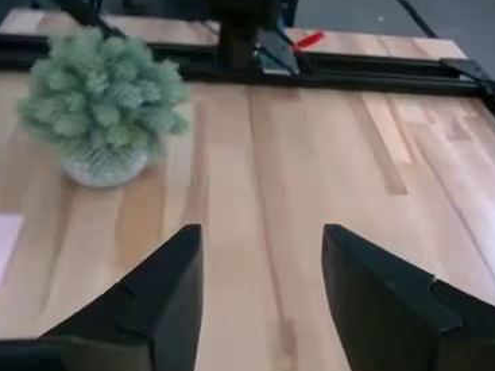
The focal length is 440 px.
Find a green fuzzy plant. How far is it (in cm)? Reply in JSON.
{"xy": [105, 93], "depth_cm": 36.6}
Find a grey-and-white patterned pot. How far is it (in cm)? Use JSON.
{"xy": [103, 169], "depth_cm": 39.9}
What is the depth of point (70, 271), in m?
0.371
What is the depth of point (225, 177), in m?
0.474
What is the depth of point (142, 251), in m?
0.393
